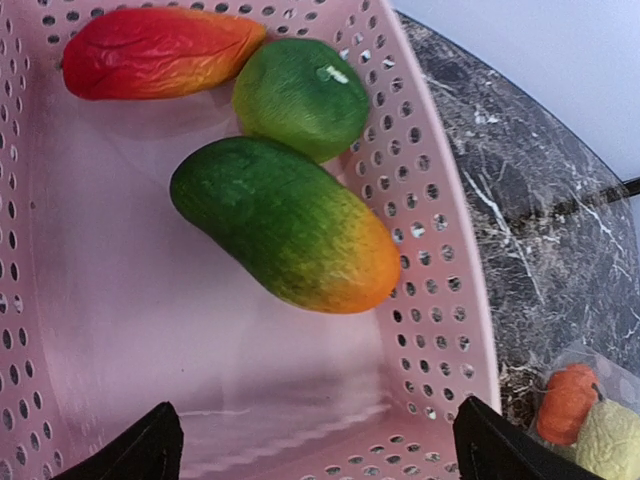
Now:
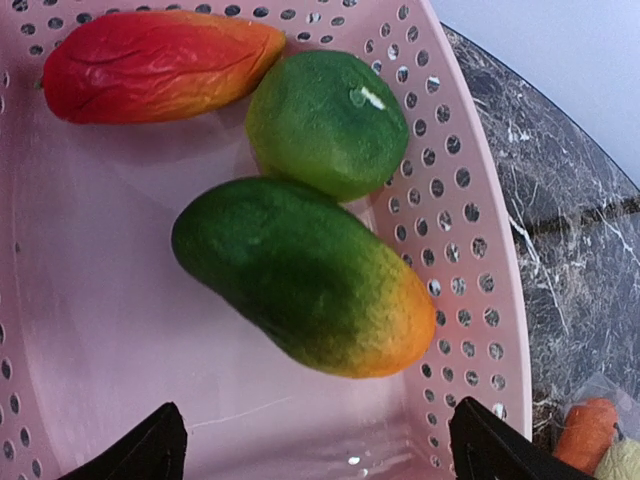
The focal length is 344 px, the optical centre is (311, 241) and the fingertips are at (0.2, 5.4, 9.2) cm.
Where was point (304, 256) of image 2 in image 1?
[278, 193]
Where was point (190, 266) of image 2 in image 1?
[184, 207]
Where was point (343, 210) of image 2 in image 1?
[312, 162]
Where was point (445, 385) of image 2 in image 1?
[414, 325]
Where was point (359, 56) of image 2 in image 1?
[329, 44]
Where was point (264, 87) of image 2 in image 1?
[247, 68]
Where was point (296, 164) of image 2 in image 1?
[273, 126]
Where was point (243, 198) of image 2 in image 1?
[229, 150]
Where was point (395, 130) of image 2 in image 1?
[356, 100]
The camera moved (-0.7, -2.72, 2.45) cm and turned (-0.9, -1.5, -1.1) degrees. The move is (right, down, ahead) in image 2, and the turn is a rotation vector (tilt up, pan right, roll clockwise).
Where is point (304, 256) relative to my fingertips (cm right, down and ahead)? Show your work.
In image 1: (278, 193)
Lens distortion: small
With the camera's turn undone = (278, 193) rotated by (0.9, 1.5, 1.1) degrees = (288, 187)
Shift in y = 187 − 256 = -69 px
Pixels from centre = 187 − 241 = -54 px
Depth = (focal length × move down − pixels from centre × move ahead) / shift = (344 × (-2.72) − (-54) × 2.45) / (-69) = (-935.68 − (-132.3)) / (-69) = -803.38 / (-69) = 11.6 cm
Right of the camera = (x − centre x) × depth / focal length = (304 − 311) × 11.6 / 344 = -0.2 cm
Down from the camera = (y − centre y) × depth / focal length = (256 − 241) × 11.6 / 344 = 0.5 cm
From the fingertips = (right, down, depth) − fingertips = (-0.2, 0.5, 11.6) − (0.2, 5.4, 9.2) = (-0.4, -4.9, 2.4) cm
Would closing now pinch that exact spot? no
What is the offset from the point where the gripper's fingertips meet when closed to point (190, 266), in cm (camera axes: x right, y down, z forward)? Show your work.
In image 1: (184, 207)
Lens distortion: small
With the camera's turn undone = (184, 207) rotated by (0.9, 1.5, 1.1) degrees = (195, 200)
Shift in y = 200 − 266 = -66 px
Pixels from centre = 200 − 241 = -41 px
Depth = (focal length × move down − pixels from centre × move ahead) / shift = (344 × (-2.72) − (-41) × 2.45) / (-66) = (-935.68 − (-100.45)) / (-66) = -835.23 / (-66) = 12.7 cm
Right of the camera ≈ -4.7 cm
Down from the camera ≈ 1.0 cm
From the fingertips = (right, down, depth) − fingertips = (-4.7, 1.0, 12.7) − (0.2, 5.4, 9.2) = (-4.9, -4.4, 3.5) cm
Would closing now pinch that exact spot? no
